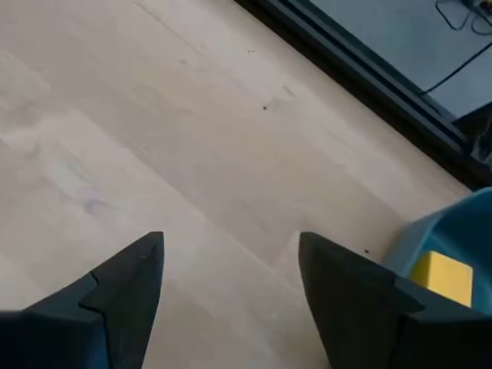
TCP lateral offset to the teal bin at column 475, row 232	Right: 17.3 cm
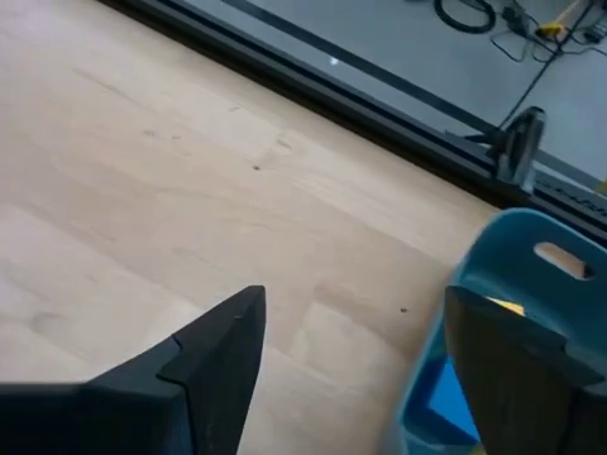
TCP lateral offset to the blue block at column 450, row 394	Right: 5.0 cm
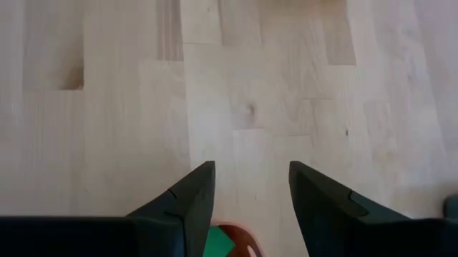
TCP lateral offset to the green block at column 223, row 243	Left: 1.8 cm
